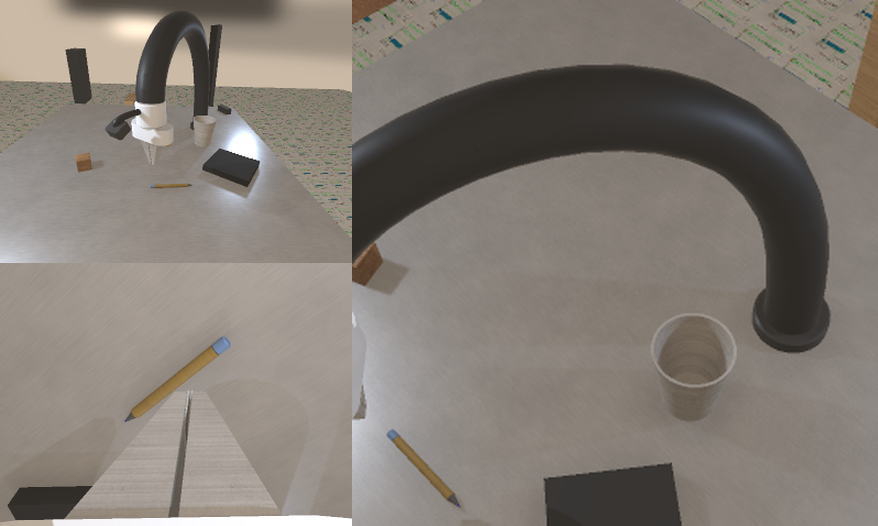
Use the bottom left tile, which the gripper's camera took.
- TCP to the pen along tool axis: 0.087 m
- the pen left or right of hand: left
